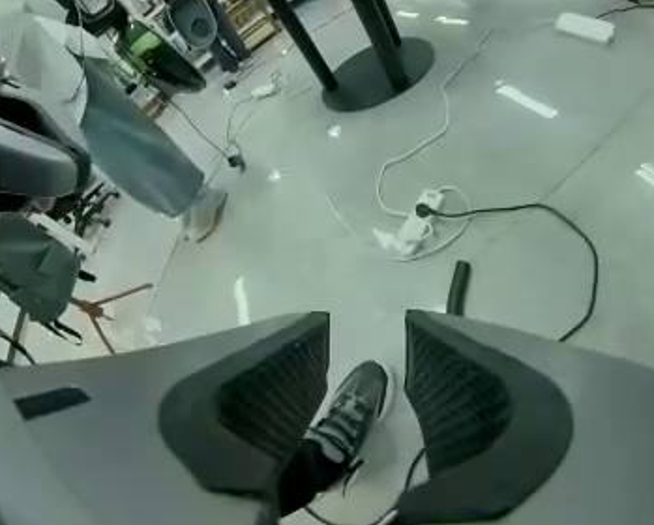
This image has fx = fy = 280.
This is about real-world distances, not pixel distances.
the point at [231, 220] to the point at [398, 214] straight line: 74 cm
the point at [240, 171] to the point at [471, 134] straight line: 106 cm
the point at [310, 190] to the point at [499, 55] straight line: 90 cm
distant one of the point at [617, 81], the point at [231, 220]: the point at [231, 220]
